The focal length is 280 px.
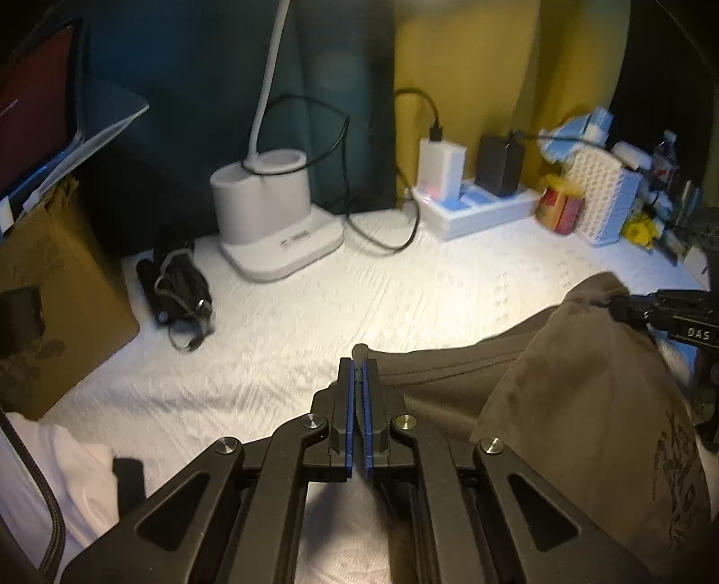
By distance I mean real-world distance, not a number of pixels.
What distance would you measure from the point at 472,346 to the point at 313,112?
230mm

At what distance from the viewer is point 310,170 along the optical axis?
0.250 metres

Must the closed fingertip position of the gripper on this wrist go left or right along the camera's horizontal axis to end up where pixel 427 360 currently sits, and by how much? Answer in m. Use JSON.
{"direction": "right", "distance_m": 0.040}

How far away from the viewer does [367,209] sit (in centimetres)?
28.8

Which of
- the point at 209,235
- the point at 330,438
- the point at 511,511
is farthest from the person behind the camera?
the point at 209,235

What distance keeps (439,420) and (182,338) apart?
0.175 meters

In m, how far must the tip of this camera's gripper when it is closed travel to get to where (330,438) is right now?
0.058

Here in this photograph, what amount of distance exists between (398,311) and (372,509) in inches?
5.11

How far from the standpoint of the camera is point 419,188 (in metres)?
0.271

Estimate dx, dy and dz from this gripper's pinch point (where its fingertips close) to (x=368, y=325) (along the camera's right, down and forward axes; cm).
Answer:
(0.7, -1.6, 5.2)

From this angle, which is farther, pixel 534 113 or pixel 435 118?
pixel 534 113

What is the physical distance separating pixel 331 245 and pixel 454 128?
0.181 m

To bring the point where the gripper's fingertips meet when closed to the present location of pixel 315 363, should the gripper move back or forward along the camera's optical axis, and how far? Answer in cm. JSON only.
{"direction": "forward", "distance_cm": 3.0}

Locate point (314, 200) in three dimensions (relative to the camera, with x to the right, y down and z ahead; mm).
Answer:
(-45, -102, 275)

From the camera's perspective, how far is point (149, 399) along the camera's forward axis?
127mm

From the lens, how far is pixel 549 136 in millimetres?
248

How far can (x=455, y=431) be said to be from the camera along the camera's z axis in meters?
0.123

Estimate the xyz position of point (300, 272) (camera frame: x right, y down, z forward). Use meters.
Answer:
(-0.046, -0.020, 0.219)

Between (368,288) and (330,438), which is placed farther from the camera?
(368,288)

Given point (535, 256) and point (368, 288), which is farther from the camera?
point (535, 256)

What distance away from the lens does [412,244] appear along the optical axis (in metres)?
0.248

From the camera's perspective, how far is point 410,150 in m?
0.248

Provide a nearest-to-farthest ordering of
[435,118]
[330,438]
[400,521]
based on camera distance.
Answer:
[330,438], [400,521], [435,118]

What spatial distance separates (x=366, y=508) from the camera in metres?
0.103

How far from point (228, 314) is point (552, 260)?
0.307m

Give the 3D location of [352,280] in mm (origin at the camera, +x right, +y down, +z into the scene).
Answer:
(-4, -13, 213)

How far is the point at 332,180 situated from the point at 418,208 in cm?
9.2
